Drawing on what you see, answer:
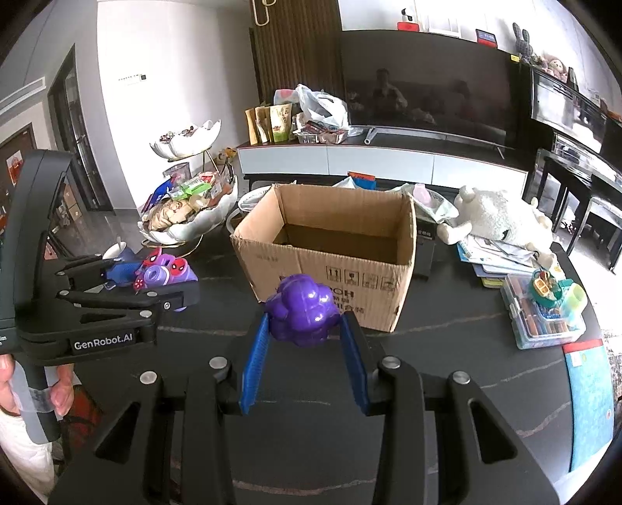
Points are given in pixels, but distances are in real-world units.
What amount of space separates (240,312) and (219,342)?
0.066 meters

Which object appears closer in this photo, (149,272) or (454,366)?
(149,272)

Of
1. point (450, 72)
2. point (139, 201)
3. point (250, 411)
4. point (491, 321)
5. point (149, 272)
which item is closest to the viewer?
point (149, 272)

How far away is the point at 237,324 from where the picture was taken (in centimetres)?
37.9

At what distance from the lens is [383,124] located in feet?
4.583

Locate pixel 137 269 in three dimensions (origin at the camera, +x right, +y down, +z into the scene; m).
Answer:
(-0.151, 0.014, 0.177)

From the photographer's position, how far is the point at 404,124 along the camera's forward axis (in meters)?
1.342

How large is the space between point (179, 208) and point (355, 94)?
1.430 meters

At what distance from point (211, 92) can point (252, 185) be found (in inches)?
71.82

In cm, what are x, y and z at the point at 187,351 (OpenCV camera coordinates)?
(-19.6, 16.4, 34.0)

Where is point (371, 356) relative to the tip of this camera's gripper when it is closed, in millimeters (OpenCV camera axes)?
(23, 1, -51)

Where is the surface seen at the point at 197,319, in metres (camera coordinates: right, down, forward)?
(-0.196, 0.120, 0.394)

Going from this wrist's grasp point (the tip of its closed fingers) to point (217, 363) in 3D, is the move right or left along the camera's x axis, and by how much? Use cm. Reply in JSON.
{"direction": "left", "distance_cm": 3.1}

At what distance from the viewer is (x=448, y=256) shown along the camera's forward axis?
44.3 cm

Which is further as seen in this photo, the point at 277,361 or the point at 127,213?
the point at 127,213

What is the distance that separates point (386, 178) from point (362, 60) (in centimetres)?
83.1

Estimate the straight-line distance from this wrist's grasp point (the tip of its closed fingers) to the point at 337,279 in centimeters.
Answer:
15.8

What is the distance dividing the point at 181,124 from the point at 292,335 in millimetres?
2860

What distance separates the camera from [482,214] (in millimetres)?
391

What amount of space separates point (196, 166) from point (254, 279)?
2.714 metres

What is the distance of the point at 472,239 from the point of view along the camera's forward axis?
42.6 cm

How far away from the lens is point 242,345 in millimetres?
84

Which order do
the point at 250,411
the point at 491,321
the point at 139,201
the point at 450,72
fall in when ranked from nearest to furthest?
the point at 250,411, the point at 491,321, the point at 450,72, the point at 139,201

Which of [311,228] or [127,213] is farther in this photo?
[127,213]

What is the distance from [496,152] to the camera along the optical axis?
112.8 centimetres

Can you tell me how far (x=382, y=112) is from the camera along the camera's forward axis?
134.1cm

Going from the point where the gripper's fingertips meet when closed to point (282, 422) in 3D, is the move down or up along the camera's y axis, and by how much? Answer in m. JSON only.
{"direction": "down", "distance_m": 0.179}
